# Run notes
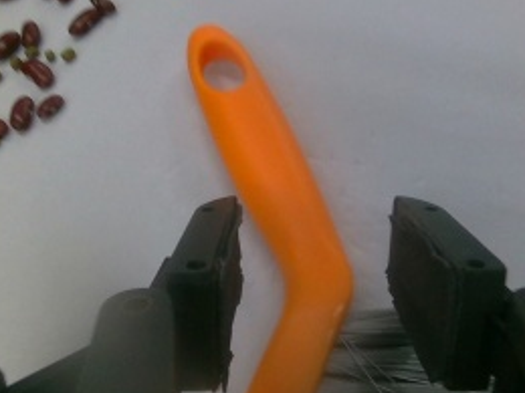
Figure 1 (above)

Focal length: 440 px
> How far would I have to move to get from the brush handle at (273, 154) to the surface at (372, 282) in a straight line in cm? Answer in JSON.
{"estimate_cm": 5.1}
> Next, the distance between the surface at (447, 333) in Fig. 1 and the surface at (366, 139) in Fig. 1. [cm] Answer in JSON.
{"estimate_cm": 9.3}
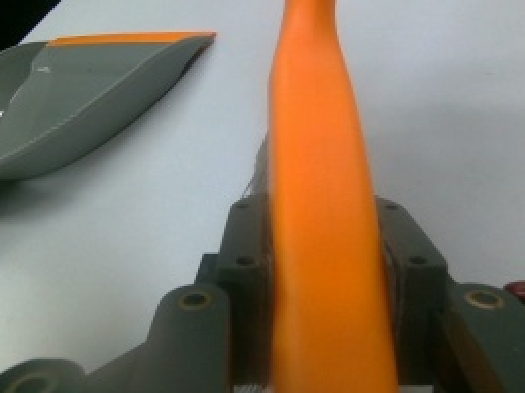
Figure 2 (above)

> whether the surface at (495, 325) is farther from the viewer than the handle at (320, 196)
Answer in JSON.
{"estimate": false}
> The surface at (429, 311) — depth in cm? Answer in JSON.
{"estimate_cm": 7.3}
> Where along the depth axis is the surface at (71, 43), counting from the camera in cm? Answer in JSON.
{"estimate_cm": 33.9}
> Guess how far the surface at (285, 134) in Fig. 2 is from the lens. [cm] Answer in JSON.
{"estimate_cm": 9.1}
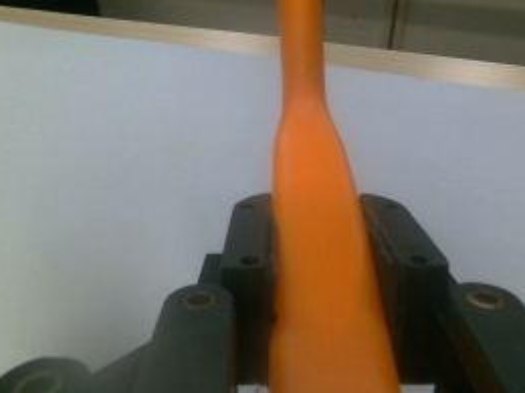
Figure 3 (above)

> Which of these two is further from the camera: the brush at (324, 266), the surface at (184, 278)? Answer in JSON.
{"estimate": "surface at (184, 278)"}
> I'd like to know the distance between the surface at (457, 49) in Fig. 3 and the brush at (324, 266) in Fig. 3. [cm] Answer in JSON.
{"estimate_cm": 144.1}
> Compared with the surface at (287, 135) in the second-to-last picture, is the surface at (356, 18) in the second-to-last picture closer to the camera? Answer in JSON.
{"estimate": false}
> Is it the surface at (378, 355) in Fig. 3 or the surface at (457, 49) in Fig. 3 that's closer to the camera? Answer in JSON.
{"estimate": "surface at (378, 355) in Fig. 3"}
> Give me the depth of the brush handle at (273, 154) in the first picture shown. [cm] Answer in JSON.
{"estimate_cm": 14.4}
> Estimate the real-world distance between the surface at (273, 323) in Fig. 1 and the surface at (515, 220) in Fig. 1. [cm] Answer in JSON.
{"estimate_cm": 8.3}
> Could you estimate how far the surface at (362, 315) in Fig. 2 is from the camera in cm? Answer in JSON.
{"estimate_cm": 7.4}
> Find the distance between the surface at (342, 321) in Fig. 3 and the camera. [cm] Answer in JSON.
{"estimate_cm": 8.0}
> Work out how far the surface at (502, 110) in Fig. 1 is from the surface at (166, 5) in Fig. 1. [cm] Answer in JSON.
{"estimate_cm": 14.0}
